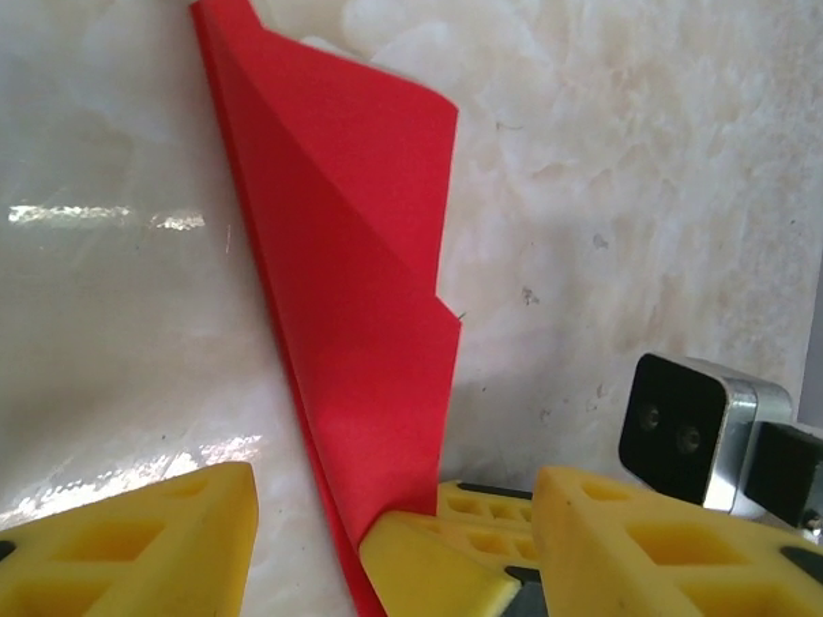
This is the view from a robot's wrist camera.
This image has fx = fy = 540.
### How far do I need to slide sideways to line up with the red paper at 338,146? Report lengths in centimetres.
Left by 1.5 cm.

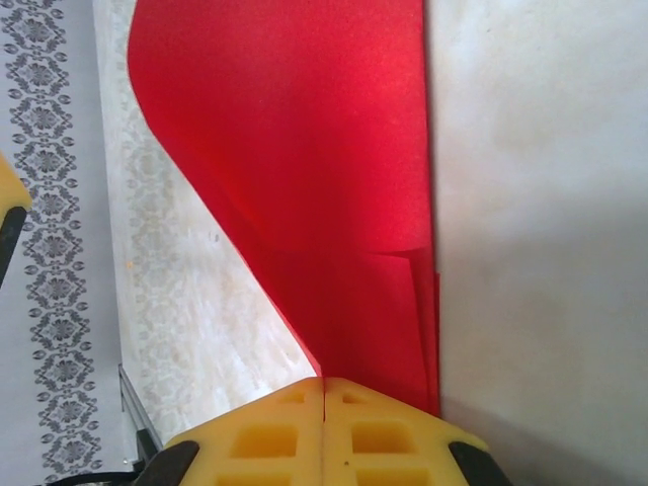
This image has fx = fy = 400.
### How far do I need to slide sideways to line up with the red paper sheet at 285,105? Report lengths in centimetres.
Left by 1.1 cm.

